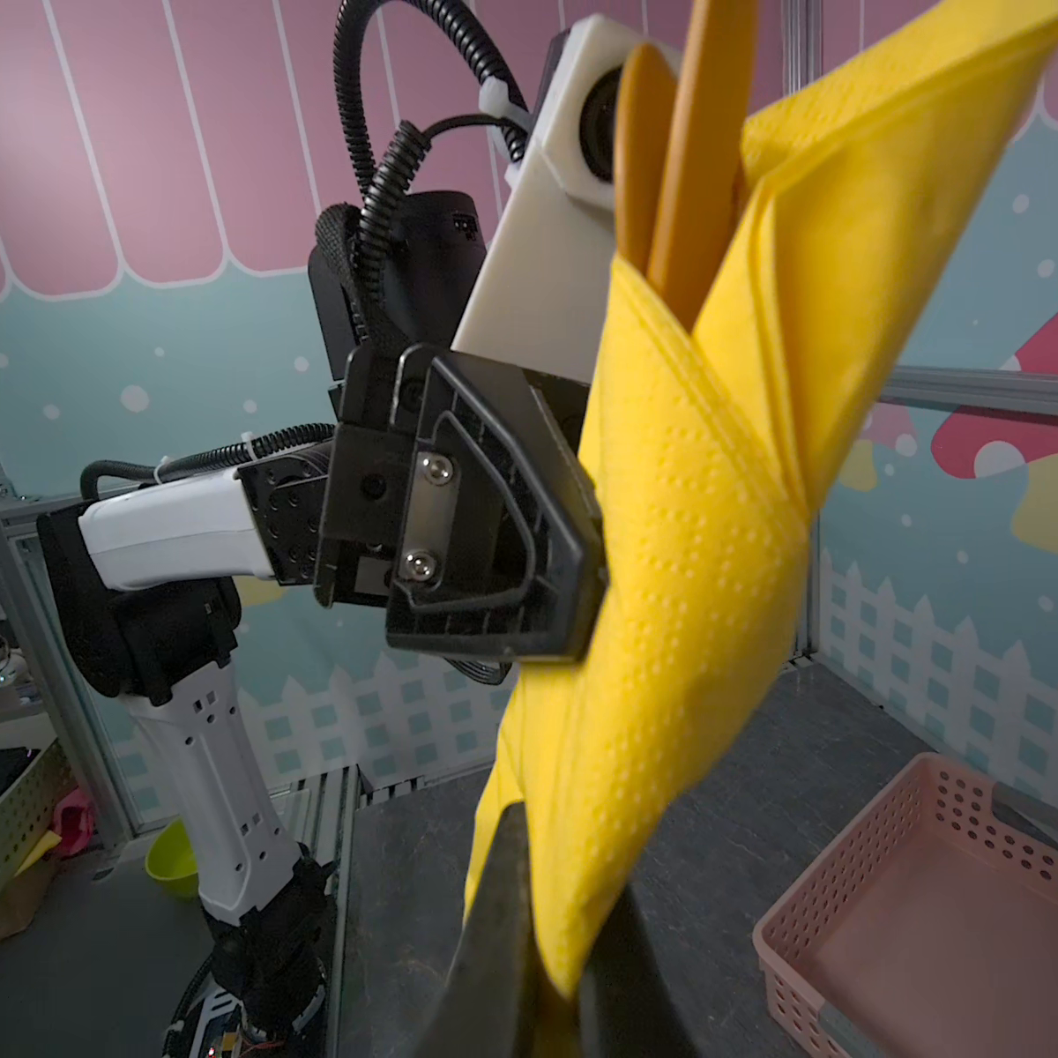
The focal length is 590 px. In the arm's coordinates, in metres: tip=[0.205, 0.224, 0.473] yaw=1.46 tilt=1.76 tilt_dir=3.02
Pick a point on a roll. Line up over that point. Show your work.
Roll: at (696, 548)
Where the gripper would land: (549, 845)
Gap right in the image ≈ 0.020 m
Gap up in the image ≈ -0.017 m, after correcting for the viewing angle (in raw pixels, the point is above the landing spot)
Image right, in the arm's axes = (cos(yaw), sin(yaw)) = (cos(1.46), sin(1.46)) = (0.111, 0.994)
Image up, in the arm's axes = (-sin(yaw), cos(yaw)) = (-0.994, 0.111)
Move = gap right × image right + gap up × image up = 0.020 × (0.111, 0.994) + (-0.017) × (-0.994, 0.111) = (0.019, 0.018) m
New position = tip + move = (0.205, 0.224) + (0.019, 0.018) = (0.224, 0.242) m
Length of the move = √(0.019² + 0.018²) = 0.026 m
Lined up before moving (within 0.02 m)? 0.026 ≥ 0.02, so no
